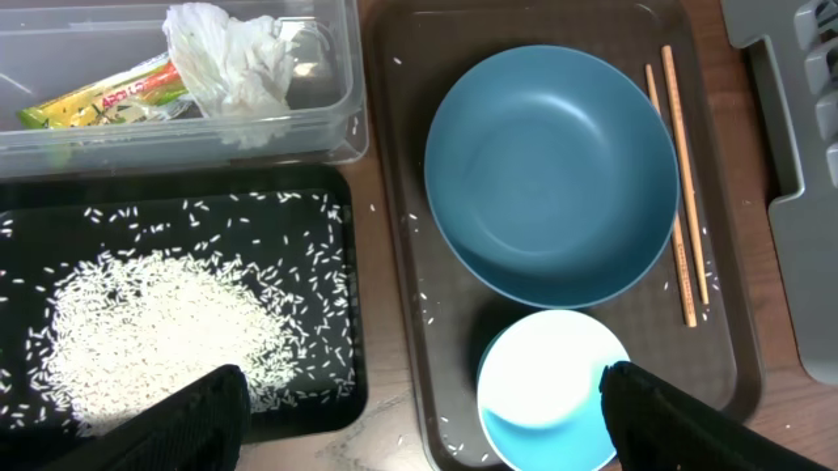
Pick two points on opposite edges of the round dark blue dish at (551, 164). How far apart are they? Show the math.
Real size ≈ 20.0 cm
Edges: (479, 63), (624, 289)
Apparent size = √((624 − 479)² + (289 − 63)²) = 269 px
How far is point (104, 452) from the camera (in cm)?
6.0
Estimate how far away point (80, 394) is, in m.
0.296
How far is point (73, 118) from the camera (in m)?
0.295
